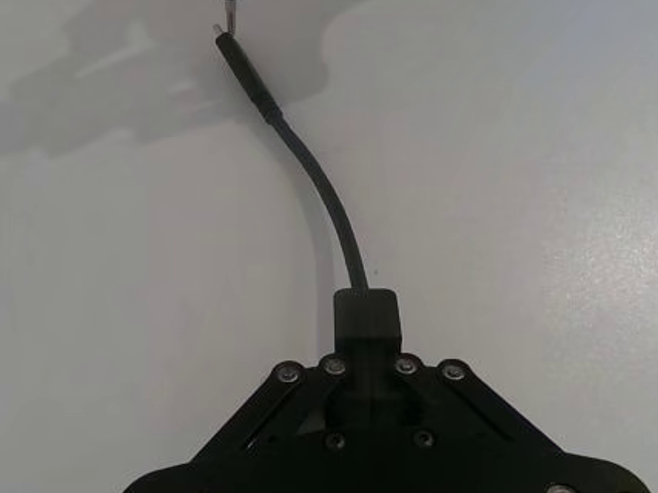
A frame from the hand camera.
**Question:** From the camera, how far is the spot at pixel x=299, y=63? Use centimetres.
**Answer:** 27.2

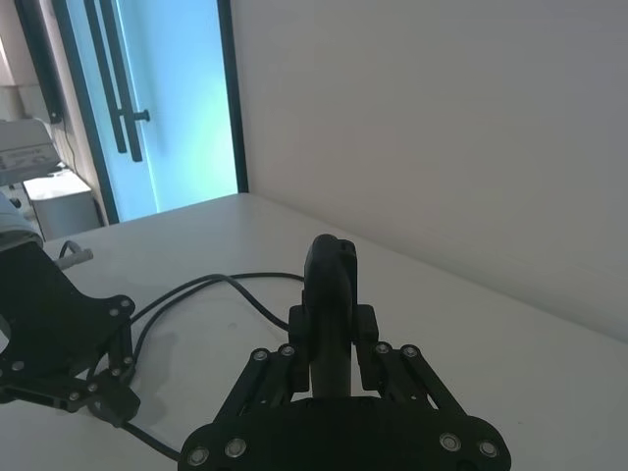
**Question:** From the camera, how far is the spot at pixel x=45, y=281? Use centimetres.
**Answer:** 24.9

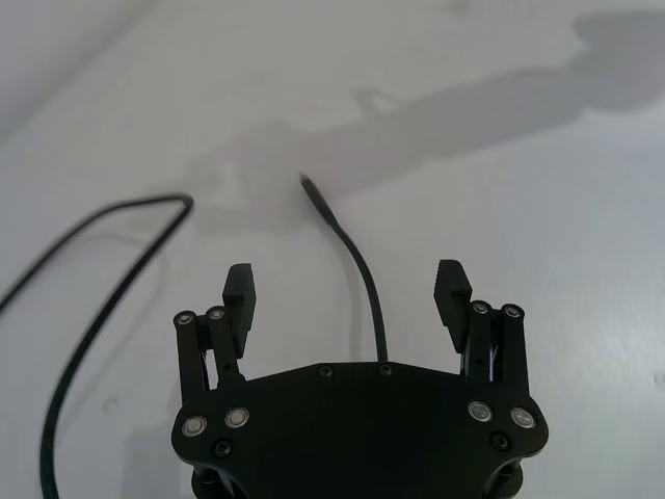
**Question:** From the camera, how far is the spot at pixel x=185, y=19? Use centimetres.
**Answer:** 53.0

